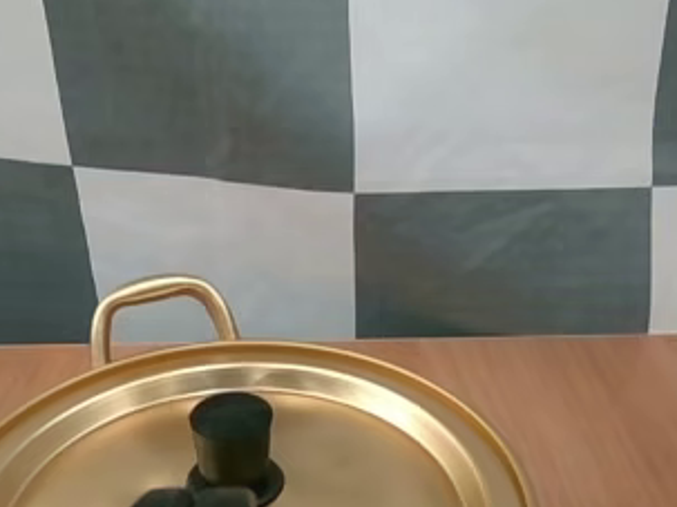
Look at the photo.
<question>does the camera sit more than 310mm from the spot at pixel (x=517, y=18)
Return a boolean.</question>
<answer>true</answer>
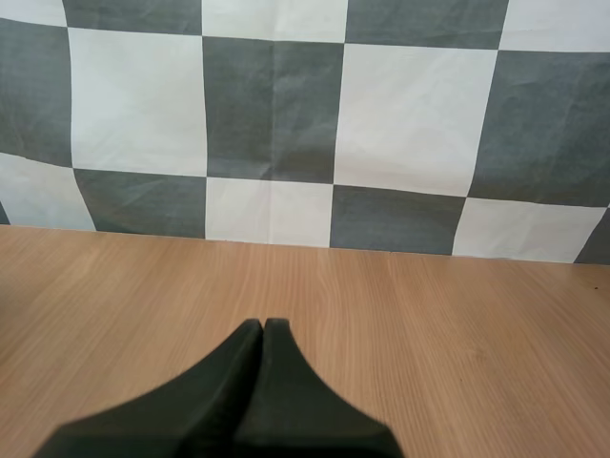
<question>does the camera sit more than 700mm from the spot at pixel (x=42, y=32)
Return a boolean.</question>
<answer>false</answer>
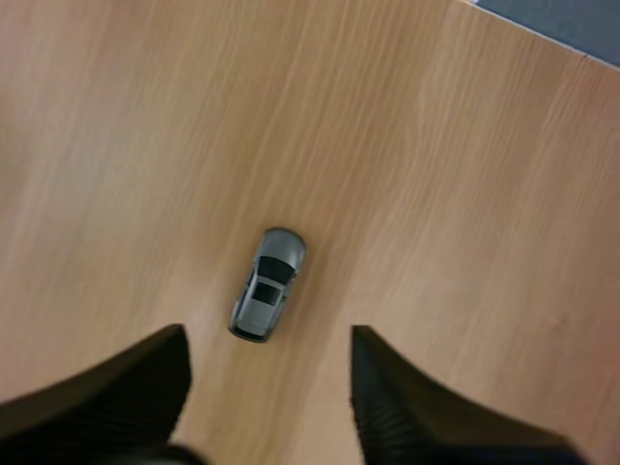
<question>does the camera sit more than 500mm from the spot at pixel (x=576, y=44)
Return a boolean.</question>
<answer>false</answer>
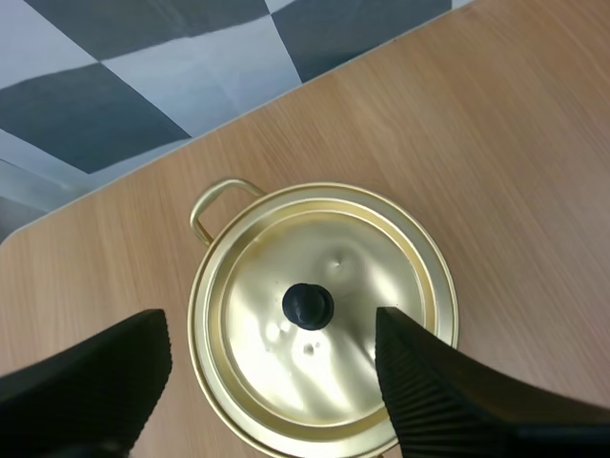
<question>does the camera sit more than 30mm from the spot at pixel (x=516, y=398)
Return a boolean.</question>
<answer>true</answer>
